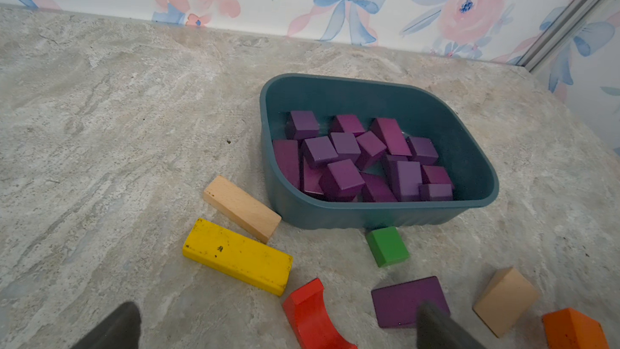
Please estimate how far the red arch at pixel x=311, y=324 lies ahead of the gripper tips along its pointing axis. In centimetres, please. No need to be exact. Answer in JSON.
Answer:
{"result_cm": 8}
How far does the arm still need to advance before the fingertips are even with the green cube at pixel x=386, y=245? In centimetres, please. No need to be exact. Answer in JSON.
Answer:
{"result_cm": 14}
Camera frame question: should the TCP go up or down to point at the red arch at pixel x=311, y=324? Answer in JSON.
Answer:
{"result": "down"}
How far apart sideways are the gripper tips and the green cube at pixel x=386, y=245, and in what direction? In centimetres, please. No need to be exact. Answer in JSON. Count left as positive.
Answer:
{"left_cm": -10}
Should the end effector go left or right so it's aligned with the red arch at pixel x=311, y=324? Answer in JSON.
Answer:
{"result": "right"}
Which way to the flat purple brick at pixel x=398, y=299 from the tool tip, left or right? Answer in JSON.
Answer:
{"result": "right"}
